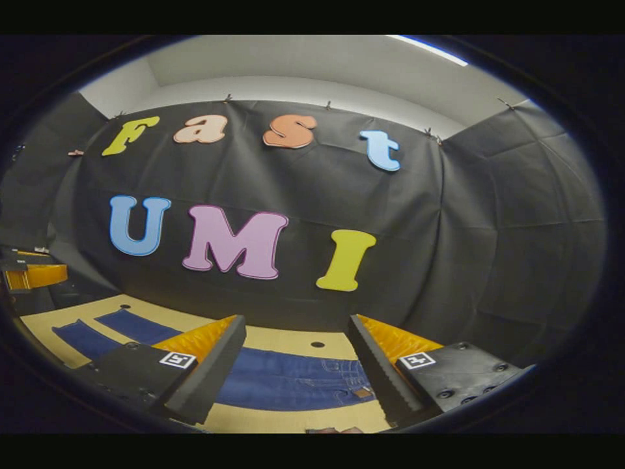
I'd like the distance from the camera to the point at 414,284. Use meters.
0.80 meters
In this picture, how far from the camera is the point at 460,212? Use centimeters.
72 centimeters
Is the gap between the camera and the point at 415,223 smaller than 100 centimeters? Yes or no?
Yes
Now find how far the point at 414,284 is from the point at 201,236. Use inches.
35 inches
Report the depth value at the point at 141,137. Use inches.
21 inches
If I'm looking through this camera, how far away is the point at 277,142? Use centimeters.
75 centimeters
